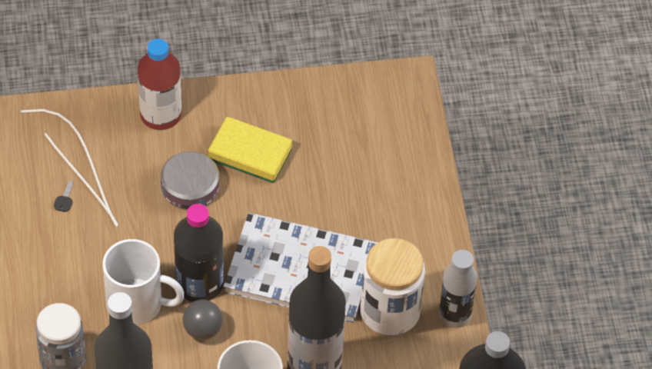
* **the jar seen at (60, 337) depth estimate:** 3.41 m
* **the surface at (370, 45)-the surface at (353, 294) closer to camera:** The surface at (353, 294)
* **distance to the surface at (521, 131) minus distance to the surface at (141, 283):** 0.92 m
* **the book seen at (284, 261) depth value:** 3.59 m
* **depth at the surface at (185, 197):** 3.63 m
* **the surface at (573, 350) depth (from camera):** 4.25 m
